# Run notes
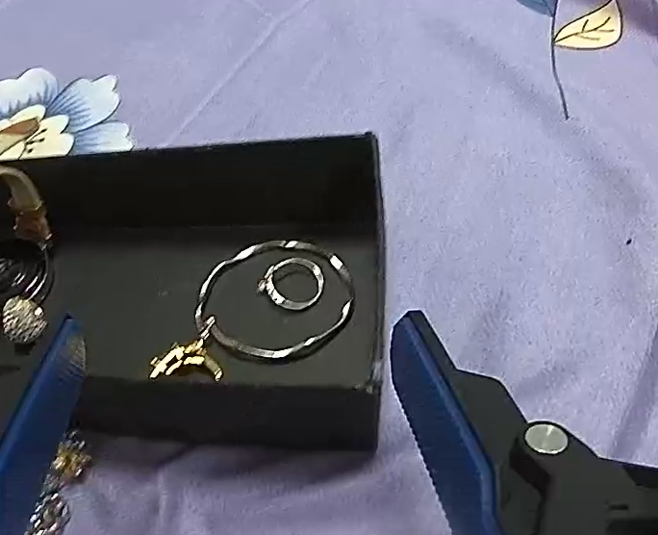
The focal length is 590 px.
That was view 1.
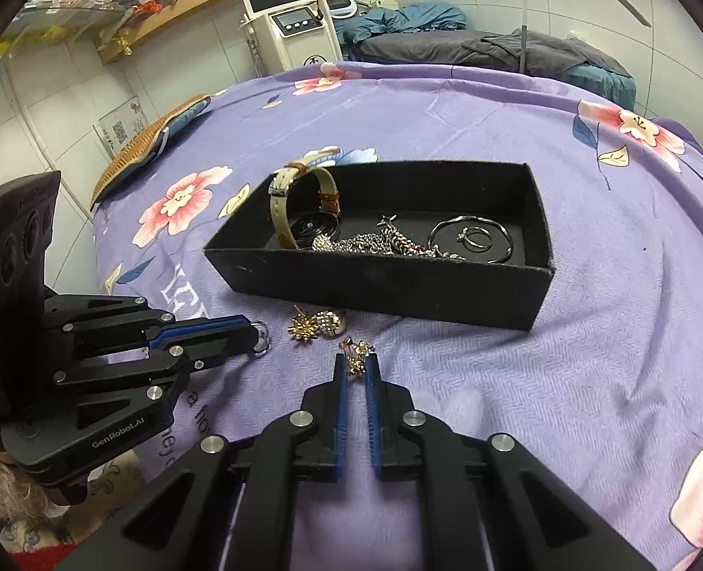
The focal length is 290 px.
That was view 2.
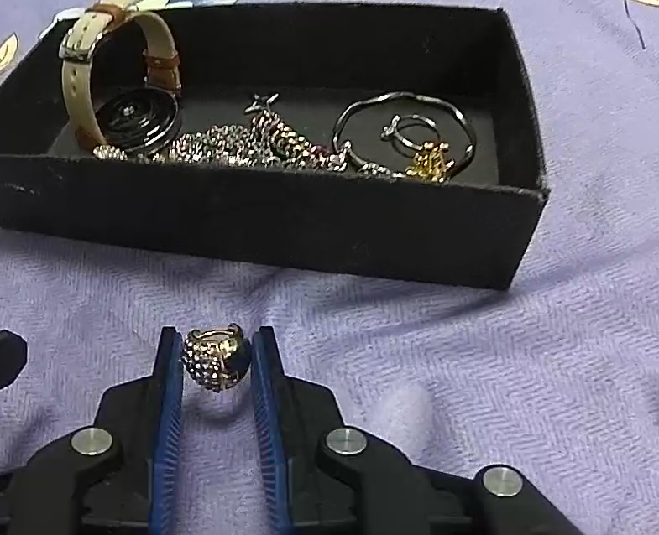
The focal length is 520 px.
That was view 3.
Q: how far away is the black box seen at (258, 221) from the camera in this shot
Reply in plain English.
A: Measured from the camera, the black box seen at (258, 221) is 14.4 centimeters away.
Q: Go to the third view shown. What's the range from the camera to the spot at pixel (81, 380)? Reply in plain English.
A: Looking through the camera, the spot at pixel (81, 380) is about 14.5 centimeters away.
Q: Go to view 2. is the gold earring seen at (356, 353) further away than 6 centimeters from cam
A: Yes
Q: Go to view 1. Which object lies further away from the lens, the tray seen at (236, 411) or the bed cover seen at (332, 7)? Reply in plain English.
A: Of the tray seen at (236, 411) and the bed cover seen at (332, 7), the one with the larger depth is the bed cover.
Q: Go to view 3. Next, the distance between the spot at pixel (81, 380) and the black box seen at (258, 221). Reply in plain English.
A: Measured point to point, the spot at pixel (81, 380) and the black box seen at (258, 221) are 7.4 centimeters apart.
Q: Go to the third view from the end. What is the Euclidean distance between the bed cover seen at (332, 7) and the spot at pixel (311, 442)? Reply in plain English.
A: A string stretched from the bed cover seen at (332, 7) to the spot at pixel (311, 442) would measure 25.2 centimeters.
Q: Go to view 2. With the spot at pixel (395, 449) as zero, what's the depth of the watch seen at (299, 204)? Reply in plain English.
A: Relative to the spot at pixel (395, 449), the watch seen at (299, 204) is further back by 16.5 centimeters.
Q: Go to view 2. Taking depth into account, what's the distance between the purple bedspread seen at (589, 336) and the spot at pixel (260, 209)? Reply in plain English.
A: A straight line from the purple bedspread seen at (589, 336) to the spot at pixel (260, 209) would be 23.2 centimeters long.
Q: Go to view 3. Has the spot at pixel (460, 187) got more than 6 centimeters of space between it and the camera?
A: Yes
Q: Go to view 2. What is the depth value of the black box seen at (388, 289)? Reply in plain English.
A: The range from the camera to the black box seen at (388, 289) is 13.6 centimeters.
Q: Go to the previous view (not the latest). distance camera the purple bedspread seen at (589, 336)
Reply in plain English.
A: The distance between the lens and the purple bedspread seen at (589, 336) is 10.0 centimeters.
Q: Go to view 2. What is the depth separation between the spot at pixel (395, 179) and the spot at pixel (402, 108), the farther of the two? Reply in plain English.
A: Relative to the camera, the spot at pixel (402, 108) is deeper than the spot at pixel (395, 179) by 16.6 centimeters.
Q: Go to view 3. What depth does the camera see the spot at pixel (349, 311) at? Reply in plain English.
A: The z-distance from the camera to the spot at pixel (349, 311) is 15.2 centimeters.
